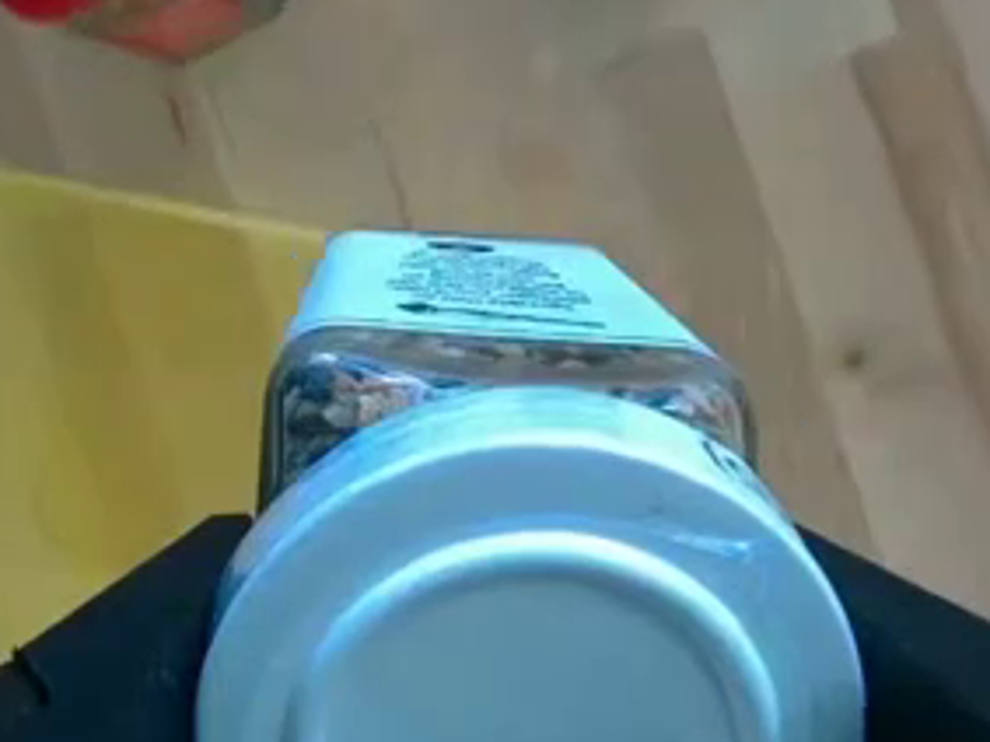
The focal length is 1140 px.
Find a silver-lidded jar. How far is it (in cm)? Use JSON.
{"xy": [529, 684], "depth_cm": 7.7}
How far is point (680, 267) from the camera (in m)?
0.296
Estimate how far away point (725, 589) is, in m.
0.076
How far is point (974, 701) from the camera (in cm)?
6.8
